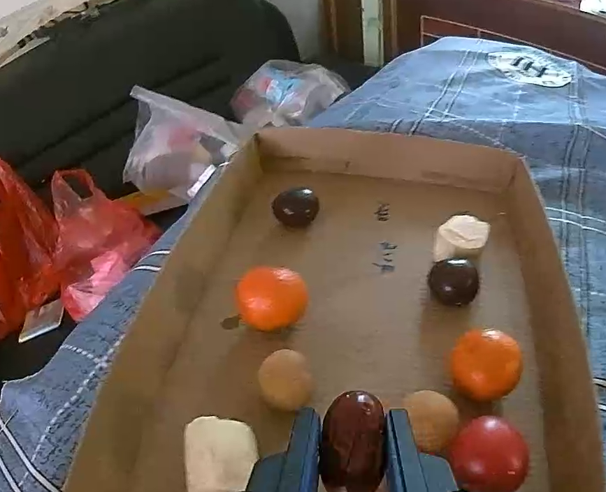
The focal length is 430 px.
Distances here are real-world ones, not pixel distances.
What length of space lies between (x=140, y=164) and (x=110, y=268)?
12.41 inches

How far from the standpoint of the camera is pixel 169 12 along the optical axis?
0.979 m

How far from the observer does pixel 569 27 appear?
69.8 cm

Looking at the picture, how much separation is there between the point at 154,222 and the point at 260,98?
361 millimetres

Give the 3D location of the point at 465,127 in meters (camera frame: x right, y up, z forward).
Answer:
(0.137, 0.107, 0.346)

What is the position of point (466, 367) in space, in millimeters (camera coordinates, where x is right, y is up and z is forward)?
(70, -51, 171)

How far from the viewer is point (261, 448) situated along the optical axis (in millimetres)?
174

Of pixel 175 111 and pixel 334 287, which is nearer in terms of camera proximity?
pixel 334 287

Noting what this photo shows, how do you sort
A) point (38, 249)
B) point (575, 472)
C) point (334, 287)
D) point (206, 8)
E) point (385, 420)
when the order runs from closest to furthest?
point (385, 420), point (575, 472), point (334, 287), point (38, 249), point (206, 8)

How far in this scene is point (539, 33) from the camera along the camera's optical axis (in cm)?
76.3

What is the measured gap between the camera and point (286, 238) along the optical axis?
10.97 inches

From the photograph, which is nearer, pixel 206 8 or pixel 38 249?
pixel 38 249

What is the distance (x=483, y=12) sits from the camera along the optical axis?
85.4 cm

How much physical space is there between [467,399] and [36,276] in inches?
34.78

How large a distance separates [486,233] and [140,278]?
0.210 metres

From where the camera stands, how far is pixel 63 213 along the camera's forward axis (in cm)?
66.1

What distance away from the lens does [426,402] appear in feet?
0.528
